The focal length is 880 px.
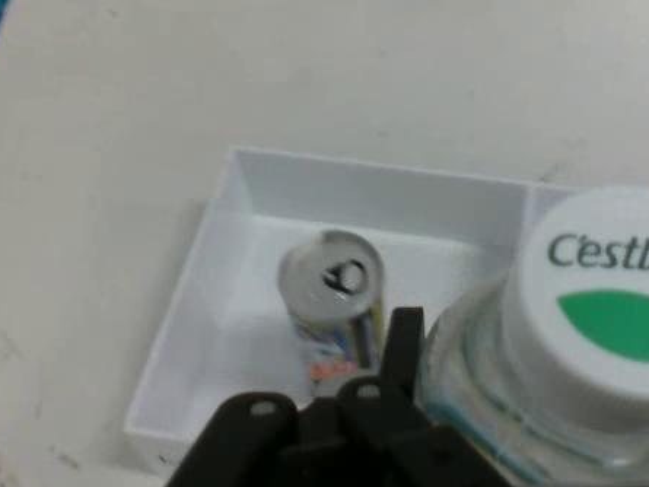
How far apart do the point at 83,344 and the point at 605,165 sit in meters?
0.371

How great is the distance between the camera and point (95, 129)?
67.3 cm

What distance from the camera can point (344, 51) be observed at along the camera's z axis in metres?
0.698

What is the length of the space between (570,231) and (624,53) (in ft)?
1.941

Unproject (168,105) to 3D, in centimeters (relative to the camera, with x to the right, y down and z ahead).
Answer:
(-11.8, -10.5, 68.0)

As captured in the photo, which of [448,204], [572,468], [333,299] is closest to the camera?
[572,468]

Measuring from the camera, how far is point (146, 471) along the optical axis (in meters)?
0.518

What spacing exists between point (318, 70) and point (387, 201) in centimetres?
17.5

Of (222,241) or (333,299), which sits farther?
(222,241)

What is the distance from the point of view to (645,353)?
0.120 metres

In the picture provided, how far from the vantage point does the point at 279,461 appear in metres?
0.135

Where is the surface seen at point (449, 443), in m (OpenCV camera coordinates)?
(0.017, 0.027, 0.116)

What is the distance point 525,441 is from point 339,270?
0.993ft

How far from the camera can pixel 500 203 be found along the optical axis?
53.3 centimetres

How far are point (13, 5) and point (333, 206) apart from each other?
366 millimetres

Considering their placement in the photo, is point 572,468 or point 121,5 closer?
point 572,468

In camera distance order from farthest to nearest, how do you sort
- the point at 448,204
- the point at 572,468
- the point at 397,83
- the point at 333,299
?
the point at 397,83, the point at 448,204, the point at 333,299, the point at 572,468

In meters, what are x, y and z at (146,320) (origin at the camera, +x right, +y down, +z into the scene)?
(-0.113, 0.049, 0.574)

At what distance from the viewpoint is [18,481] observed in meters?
0.522

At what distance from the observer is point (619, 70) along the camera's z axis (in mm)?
661

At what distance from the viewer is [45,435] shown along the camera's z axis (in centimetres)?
53.7

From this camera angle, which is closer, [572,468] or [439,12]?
[572,468]

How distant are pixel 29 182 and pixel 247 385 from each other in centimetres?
23.4
